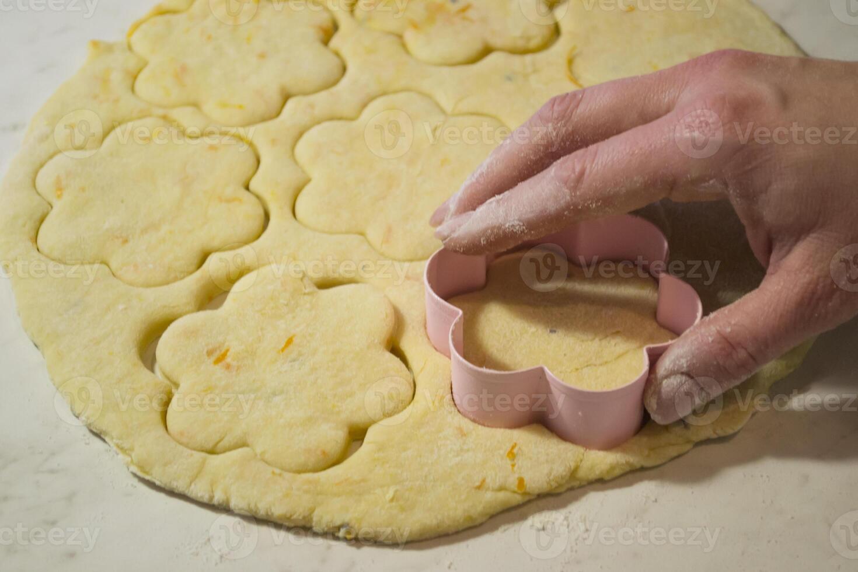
From where the camera is, is the surface at <311, 383> the more distant one compared to the surface at <132, 160>?
Answer: no
Measure how far the flower-shaped dough cutout at <285, 371> and the flower-shaped cookie cutter at <540, 383> are from each other. A rough figure will do. Use a full sentence.
Answer: The distance from the flower-shaped dough cutout at <285, 371> to the flower-shaped cookie cutter at <540, 383> is 0.07 metres.
If I'm looking through this camera, how far away is the surface at <22, 194>? A rough figure will do. Use a full sentence.
Answer: From where the picture was taken, the surface at <22, 194> is about 0.43 metres away.
Figure out whether the flower-shaped cookie cutter at <540, 383> or the surface at <216, 69> is nearer the camera. Use a full sentence.
Answer: Weighing the surface at <216, 69> against the flower-shaped cookie cutter at <540, 383> for camera distance, the nearer is the flower-shaped cookie cutter at <540, 383>.
Could you estimate how far the flower-shaped dough cutout at <285, 371> is from the camera? A rough figure will do. Use a full sentence.
Answer: Seen from the camera, the flower-shaped dough cutout at <285, 371> lies at a depth of 0.37 metres.
